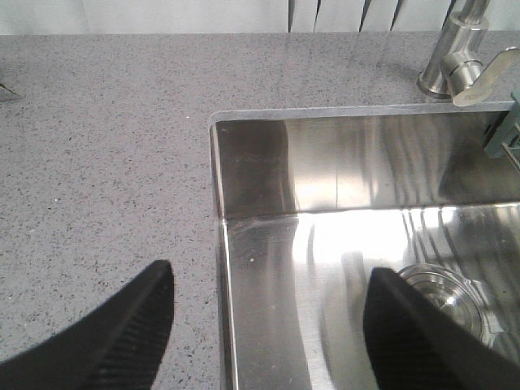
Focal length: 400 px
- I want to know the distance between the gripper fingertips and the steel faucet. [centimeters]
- 41.3 cm
